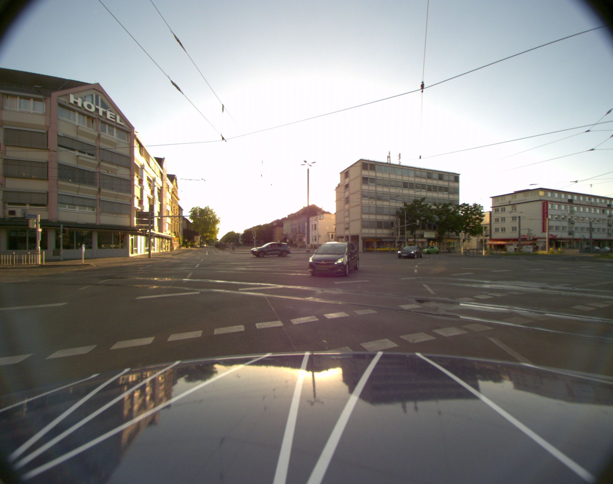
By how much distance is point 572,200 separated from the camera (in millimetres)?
58349

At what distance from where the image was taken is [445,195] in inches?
2086

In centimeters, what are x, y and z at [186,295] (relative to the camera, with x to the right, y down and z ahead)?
(-380, 160, 671)

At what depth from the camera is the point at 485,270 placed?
40.3ft

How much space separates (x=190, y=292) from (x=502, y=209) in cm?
8074

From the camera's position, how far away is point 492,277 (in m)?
9.94

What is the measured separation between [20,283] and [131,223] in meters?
21.7

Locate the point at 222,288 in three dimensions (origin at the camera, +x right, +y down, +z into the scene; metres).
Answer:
(-3.07, 1.58, 7.73)

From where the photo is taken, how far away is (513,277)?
10.1 m

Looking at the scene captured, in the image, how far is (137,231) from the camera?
27582 millimetres

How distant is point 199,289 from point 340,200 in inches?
1974

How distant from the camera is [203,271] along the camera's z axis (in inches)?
493

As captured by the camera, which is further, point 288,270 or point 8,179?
point 8,179

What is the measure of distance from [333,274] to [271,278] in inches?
112

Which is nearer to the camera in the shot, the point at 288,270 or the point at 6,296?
the point at 6,296

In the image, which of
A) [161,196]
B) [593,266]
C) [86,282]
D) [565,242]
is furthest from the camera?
[565,242]

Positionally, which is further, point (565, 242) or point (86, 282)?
point (565, 242)

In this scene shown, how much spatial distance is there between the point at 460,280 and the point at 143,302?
1171 centimetres

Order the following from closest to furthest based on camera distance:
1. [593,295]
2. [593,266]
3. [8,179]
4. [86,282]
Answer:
[593,295] < [86,282] < [593,266] < [8,179]

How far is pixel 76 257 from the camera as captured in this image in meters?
23.2

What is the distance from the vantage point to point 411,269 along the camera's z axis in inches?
516

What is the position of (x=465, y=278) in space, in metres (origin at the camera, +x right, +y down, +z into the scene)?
(7.18, 1.56, 9.80)

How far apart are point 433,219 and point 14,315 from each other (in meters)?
49.0
